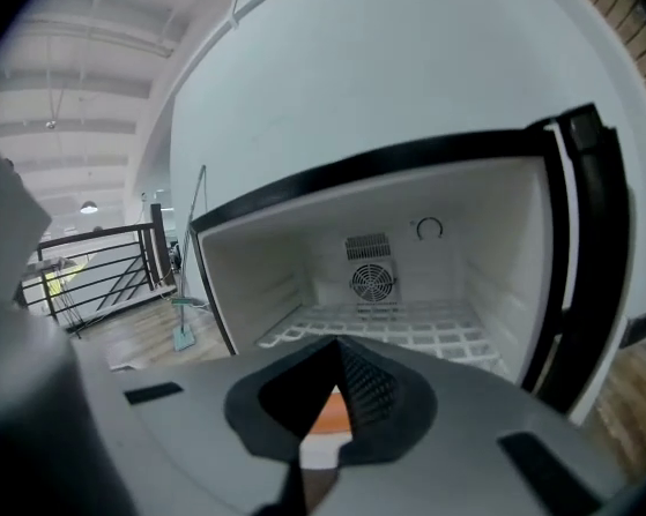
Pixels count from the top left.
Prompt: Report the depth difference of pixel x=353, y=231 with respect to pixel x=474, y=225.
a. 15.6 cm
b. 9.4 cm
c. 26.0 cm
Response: a

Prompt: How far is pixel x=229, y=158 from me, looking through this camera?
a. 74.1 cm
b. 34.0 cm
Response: a

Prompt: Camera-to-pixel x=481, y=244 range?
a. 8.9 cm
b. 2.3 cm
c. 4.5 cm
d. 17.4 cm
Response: d

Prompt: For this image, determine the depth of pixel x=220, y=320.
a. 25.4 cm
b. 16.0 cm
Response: a

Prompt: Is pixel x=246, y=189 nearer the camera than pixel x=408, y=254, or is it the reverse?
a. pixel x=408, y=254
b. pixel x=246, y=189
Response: a

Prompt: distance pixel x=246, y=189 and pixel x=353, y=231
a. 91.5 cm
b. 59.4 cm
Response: b

